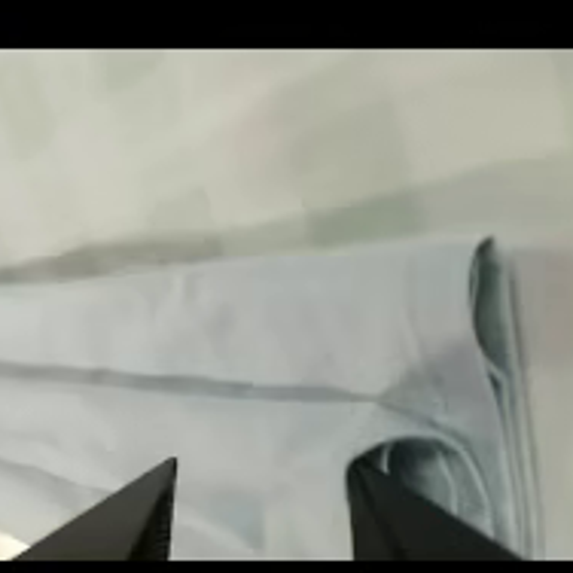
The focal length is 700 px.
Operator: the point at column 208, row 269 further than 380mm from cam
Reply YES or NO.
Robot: NO
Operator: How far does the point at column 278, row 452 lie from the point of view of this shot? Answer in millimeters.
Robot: 239mm, roughly.
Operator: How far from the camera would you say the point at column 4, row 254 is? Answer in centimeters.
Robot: 35.1cm, roughly.
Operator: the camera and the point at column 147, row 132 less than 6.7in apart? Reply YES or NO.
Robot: NO
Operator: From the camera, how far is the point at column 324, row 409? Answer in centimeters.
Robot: The point at column 324, row 409 sits about 22.0cm away.
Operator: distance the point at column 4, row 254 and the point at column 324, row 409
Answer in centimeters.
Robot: Estimated: 21.0cm.
